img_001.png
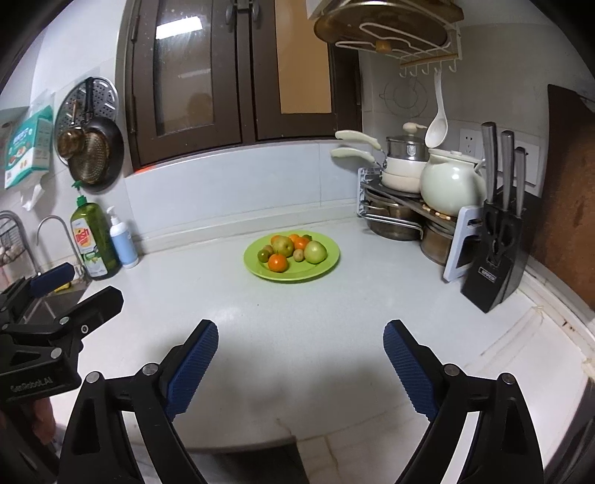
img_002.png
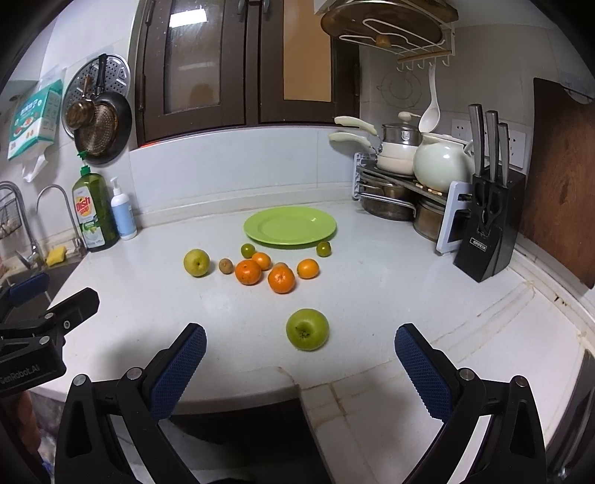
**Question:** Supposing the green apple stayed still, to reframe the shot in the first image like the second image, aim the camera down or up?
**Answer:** up

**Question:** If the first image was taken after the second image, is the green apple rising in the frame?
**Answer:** yes

